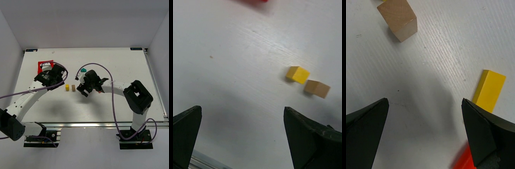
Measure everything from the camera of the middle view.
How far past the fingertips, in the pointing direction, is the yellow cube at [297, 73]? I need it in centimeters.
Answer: 11.1 centimeters
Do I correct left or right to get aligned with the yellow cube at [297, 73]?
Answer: right
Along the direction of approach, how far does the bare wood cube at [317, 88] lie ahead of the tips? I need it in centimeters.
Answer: 9.4 centimeters
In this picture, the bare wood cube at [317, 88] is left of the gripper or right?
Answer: right
